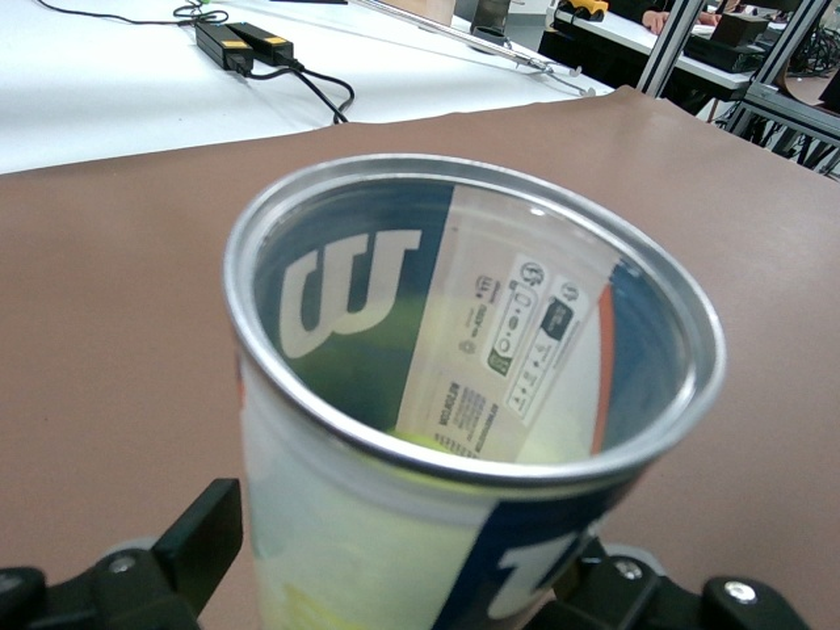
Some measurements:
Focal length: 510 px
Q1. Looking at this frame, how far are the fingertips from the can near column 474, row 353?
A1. Approximately 5.8 centimetres.

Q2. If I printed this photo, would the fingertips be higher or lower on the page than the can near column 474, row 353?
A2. Lower.

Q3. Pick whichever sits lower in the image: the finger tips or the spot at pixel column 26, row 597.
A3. The spot at pixel column 26, row 597.

